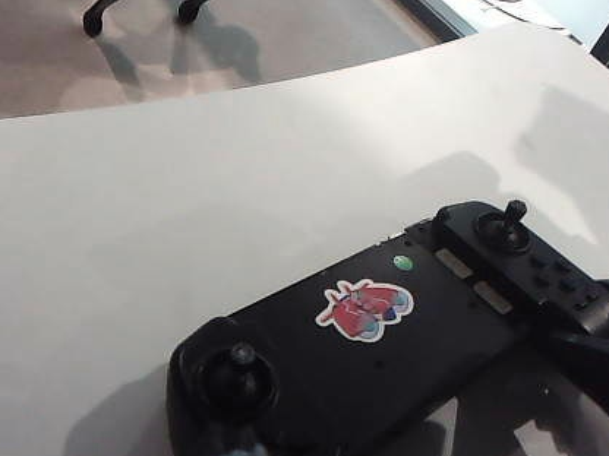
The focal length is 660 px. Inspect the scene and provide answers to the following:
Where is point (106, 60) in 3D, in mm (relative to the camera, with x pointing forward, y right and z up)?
(1403, -426, 360)

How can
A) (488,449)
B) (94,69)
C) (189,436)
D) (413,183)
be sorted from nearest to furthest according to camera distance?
1. (189,436)
2. (488,449)
3. (413,183)
4. (94,69)

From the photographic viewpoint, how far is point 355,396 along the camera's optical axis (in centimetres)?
28.7

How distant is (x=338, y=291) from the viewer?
32.5 centimetres

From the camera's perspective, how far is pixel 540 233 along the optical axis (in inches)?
17.33

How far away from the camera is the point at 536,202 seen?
1.509 ft

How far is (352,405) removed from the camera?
284mm

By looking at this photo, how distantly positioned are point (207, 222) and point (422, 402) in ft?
0.490

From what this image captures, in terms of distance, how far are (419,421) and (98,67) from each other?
1261 millimetres

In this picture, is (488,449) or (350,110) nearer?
(488,449)

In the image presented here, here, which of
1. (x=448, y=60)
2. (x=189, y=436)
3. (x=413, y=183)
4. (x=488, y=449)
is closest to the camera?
(x=189, y=436)

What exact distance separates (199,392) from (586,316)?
20.0cm

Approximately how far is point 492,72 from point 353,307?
32.0cm

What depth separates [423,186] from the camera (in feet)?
1.439

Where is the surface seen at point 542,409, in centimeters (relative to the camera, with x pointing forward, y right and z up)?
(35.0, 12.1, -9.3)

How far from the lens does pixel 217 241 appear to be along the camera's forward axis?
36.2cm

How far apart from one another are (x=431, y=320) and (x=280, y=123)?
177mm

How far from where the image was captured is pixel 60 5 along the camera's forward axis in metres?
1.480

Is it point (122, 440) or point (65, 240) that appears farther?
point (65, 240)

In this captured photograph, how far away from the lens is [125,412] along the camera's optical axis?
281 mm

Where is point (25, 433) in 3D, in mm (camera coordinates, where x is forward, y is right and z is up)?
(265, -109, -80)

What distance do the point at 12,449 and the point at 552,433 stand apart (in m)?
0.250

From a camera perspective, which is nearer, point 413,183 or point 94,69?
point 413,183
